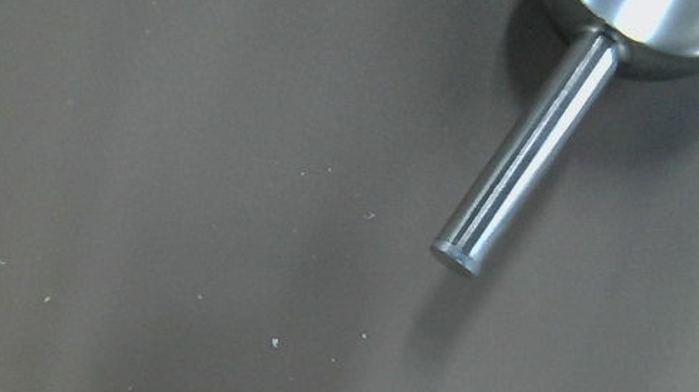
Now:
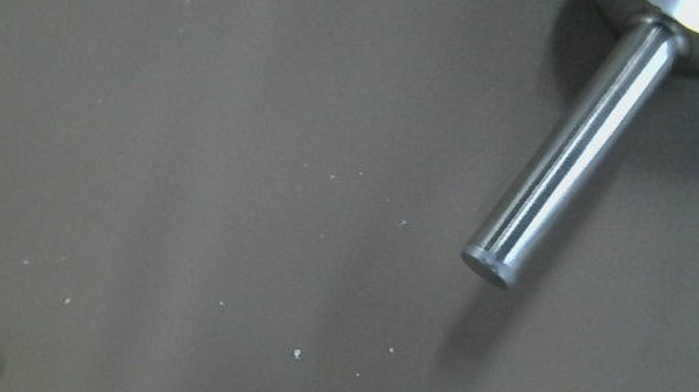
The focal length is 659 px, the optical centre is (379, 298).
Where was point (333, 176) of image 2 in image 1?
[303, 173]
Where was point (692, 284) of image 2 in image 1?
[636, 267]
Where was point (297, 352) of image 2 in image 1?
[274, 341]
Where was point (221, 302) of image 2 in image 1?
[200, 296]
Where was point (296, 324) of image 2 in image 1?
[272, 314]
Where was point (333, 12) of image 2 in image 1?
[298, 14]
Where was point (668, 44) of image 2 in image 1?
[611, 51]
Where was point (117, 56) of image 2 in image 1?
[86, 58]
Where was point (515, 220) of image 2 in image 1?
[478, 216]
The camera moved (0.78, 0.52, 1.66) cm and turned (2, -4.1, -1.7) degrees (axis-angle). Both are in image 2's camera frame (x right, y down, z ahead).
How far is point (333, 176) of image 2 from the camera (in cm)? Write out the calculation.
Same point in image 1: (303, 173)
Lens distortion: small
Corrected for the turn = (303, 173) rotated by (-2, 4.1, 1.7) degrees = (354, 196)
Parallax in x = 354 - 333 = 21 px
Pixels from centre = 354 - 379 = -25 px
Depth = (focal length * move right - pixels from centre * move ahead) / parallax = (659 * 0.78 - (-25) * 1.66) / 21 = (514.02 - (-41.5)) / 21 = 555.52 / 21 = 26.5 cm
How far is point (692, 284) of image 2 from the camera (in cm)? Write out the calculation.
Same point in image 1: (636, 267)
Lens distortion: small
Corrected for the turn = (636, 267) rotated by (-2, 4.1, 1.7) degrees = (692, 298)
Parallax in y = 298 - 284 = 14 px
Pixels from centre = 298 - 298 = 0 px
Depth = (focal length * move down - pixels from centre * move ahead) / parallax = (659 * 0.52 - 0 * 1.66) / 14 = (342.68 - 0) / 14 = 342.68 / 14 = 24.5 cm
